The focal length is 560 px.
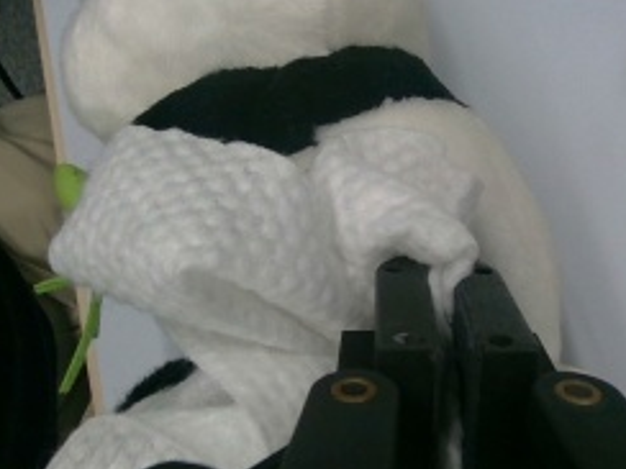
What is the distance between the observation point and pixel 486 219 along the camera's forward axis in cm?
13.8

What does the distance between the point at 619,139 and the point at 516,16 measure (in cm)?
8.3

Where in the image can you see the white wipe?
(219, 229)

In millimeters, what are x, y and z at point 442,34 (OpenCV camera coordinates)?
(67, -102, 284)

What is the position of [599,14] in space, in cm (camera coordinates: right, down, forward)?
(14.6, -11.3, 27.4)

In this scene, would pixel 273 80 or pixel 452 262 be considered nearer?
pixel 452 262

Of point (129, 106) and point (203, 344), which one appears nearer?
point (203, 344)

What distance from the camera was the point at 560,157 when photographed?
0.840 ft

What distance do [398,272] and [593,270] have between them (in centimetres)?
17.8

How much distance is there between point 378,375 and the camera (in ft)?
0.237

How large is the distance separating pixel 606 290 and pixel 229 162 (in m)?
0.193

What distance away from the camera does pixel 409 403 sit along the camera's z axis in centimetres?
7.6

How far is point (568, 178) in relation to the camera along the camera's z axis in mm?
253

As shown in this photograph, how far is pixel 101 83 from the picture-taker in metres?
0.174

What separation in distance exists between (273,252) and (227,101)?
0.061 m

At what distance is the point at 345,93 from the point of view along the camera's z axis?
5.86 inches

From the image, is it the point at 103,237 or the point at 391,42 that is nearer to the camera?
the point at 103,237

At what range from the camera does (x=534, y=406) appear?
0.066 meters
